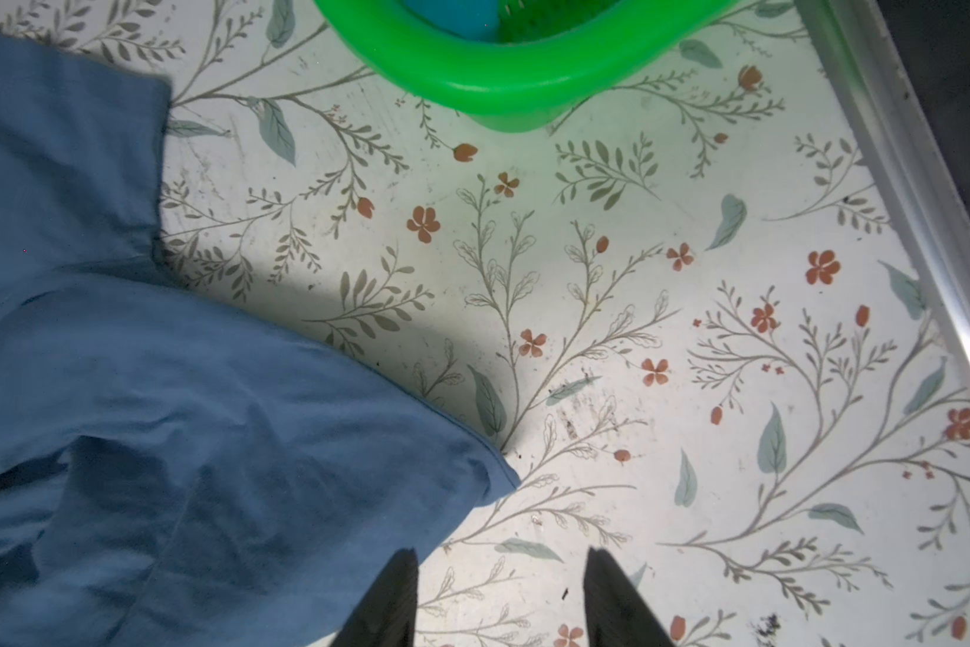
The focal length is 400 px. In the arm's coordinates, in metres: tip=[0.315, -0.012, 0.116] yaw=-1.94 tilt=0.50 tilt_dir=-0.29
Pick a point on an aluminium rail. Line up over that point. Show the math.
Aluminium rail: at (937, 246)
Where the gripper would land: (509, 468)
Error right in the picture ≈ 0.209 m
Error up in the picture ≈ 0.097 m
Picture right, in the arm's axes = (cos(yaw), sin(yaw)) = (cos(-1.94), sin(-1.94)) = (-0.361, -0.933)
Picture up, in the arm's axes = (-sin(yaw), cos(yaw)) = (0.933, -0.361)
Move = error right · picture right + error up · picture up = 0.209 · (-0.361, -0.933) + 0.097 · (0.933, -0.361) = (0.015, -0.230) m
Goal = tip + move = (0.315, -0.012) + (0.015, -0.230) = (0.330, -0.242) m
Distance to move = √(0.015² + (-0.230)²) = 0.230 m
Lined up to begin with (within 0.02 m)? 0.230 ≥ 0.02, so no
